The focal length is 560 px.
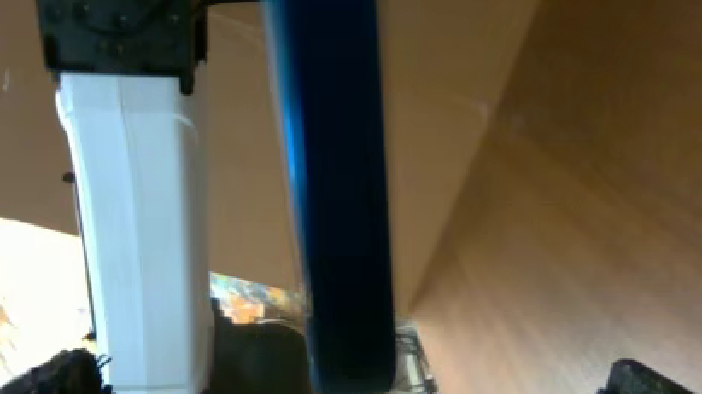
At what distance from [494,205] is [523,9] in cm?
32.0

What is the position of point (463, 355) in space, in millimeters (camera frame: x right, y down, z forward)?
(158, 221, 778)

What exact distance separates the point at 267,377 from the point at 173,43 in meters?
0.196

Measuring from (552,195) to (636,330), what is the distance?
0.214 meters

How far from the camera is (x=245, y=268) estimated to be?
41.38 inches

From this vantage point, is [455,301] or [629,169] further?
[455,301]

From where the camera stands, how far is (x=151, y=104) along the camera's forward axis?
23.8 cm

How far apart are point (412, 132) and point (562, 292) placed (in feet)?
1.314

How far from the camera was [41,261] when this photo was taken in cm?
282.7

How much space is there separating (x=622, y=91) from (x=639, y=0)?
107 millimetres

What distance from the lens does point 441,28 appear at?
0.863 metres

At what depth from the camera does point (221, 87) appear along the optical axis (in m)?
0.929

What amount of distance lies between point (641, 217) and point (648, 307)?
87mm

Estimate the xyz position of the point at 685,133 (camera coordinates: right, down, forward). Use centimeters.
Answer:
(30.3, -5.7, 49.4)

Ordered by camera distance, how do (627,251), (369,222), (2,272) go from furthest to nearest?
(2,272) → (627,251) → (369,222)

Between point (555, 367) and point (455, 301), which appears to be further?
point (455, 301)

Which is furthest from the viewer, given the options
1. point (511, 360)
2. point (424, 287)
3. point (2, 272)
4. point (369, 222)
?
point (2, 272)

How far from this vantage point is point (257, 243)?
3.395 ft

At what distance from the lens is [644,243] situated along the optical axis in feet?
1.671

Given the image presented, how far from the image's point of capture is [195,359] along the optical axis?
0.294 metres

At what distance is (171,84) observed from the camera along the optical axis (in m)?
0.236

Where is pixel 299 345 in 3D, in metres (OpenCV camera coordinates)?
(-0.033, 0.096, 0.363)

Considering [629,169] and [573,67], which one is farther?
[573,67]
